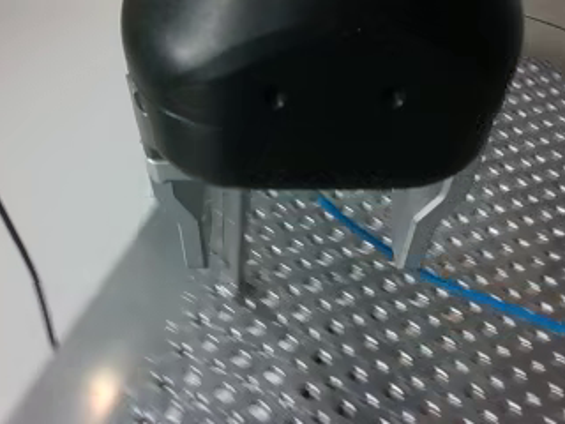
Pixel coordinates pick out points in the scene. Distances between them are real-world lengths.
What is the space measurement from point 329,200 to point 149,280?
0.128m

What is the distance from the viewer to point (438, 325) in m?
0.314

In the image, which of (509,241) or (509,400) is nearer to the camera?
(509,400)

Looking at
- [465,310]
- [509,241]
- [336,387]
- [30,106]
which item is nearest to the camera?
[336,387]

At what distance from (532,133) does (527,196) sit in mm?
63

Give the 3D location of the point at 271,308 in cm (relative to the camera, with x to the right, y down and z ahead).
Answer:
(-0.7, 5.6, 31.0)

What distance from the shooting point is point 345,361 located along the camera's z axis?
0.975 ft

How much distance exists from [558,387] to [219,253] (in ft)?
0.676

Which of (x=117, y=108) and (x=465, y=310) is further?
(x=117, y=108)

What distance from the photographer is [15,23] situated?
1.541ft

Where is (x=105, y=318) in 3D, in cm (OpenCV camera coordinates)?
(-10.0, 6.0, 29.7)

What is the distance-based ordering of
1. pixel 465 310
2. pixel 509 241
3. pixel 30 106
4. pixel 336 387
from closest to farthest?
1. pixel 336 387
2. pixel 465 310
3. pixel 509 241
4. pixel 30 106

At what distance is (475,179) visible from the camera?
383mm

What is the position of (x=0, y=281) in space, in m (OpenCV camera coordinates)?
(-0.204, 0.051, 0.382)

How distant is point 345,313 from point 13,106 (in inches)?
11.75

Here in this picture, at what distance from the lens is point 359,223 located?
0.350m

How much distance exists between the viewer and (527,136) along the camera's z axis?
411mm

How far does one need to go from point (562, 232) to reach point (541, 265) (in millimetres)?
34

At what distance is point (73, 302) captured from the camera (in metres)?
0.322

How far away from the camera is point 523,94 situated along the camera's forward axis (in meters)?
0.438

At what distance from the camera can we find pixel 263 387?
0.933 ft

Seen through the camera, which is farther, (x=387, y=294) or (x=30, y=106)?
(x=30, y=106)

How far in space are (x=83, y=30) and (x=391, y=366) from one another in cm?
37.8
